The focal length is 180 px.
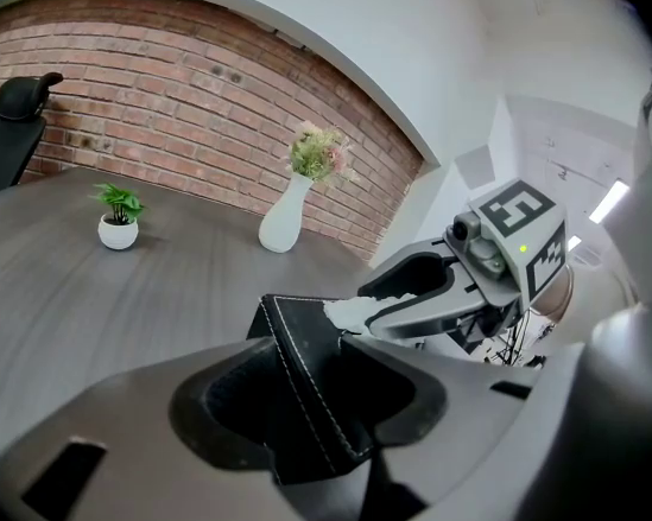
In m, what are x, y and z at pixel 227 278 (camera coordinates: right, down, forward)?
(-0.161, 0.031, 0.267)

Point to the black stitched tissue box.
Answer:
(293, 412)

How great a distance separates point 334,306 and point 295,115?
72.1cm

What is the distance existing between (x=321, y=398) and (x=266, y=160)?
71.8cm

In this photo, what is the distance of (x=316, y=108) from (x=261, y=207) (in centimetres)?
46.1

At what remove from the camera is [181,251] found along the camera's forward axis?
25.5 cm

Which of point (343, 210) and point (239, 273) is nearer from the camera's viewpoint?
point (239, 273)

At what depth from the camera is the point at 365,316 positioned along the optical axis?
0.152 meters

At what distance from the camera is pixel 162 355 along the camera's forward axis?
0.385 ft

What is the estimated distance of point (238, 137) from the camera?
502 millimetres

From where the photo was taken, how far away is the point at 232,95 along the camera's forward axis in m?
0.413

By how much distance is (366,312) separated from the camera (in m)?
0.155

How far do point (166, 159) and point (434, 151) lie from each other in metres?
1.224

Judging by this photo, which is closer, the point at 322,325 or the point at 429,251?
the point at 322,325

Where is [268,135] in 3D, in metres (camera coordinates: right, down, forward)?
(-0.202, -0.461, 0.551)

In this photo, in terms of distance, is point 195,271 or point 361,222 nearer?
point 195,271

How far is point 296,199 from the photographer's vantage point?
0.423 meters

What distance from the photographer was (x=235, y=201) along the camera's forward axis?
61.5 centimetres
